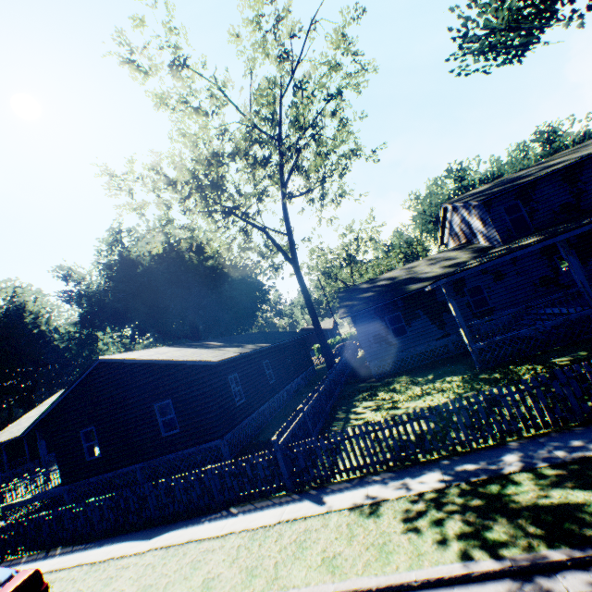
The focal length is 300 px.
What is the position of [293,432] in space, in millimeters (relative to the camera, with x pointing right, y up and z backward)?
(-80, -4735, -10273)

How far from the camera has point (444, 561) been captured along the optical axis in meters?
4.57

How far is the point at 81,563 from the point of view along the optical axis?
8.75m

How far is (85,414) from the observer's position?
1580 centimetres

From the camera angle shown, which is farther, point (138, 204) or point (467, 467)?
point (138, 204)

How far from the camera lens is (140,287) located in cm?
3216

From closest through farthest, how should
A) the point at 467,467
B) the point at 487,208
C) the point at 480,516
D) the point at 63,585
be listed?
the point at 480,516 < the point at 467,467 < the point at 63,585 < the point at 487,208

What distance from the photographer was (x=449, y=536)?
4988 millimetres

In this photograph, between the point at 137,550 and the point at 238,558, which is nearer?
the point at 238,558

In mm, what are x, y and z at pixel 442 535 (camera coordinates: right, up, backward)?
(2513, -4099, -5074)

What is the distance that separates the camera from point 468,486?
238 inches

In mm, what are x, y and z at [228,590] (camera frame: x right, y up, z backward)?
(-1285, -5568, -5594)

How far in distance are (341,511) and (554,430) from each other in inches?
207

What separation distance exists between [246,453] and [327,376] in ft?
20.5

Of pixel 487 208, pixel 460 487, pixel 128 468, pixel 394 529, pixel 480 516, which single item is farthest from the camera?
pixel 487 208

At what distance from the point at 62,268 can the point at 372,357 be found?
39.4m

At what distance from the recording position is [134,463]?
14812 mm

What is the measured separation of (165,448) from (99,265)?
91.7 ft

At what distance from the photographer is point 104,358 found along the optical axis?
48.9ft

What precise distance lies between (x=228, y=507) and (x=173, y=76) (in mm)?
25982

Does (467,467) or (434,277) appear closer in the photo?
(467,467)

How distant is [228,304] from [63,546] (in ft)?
81.6

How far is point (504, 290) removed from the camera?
1762 cm
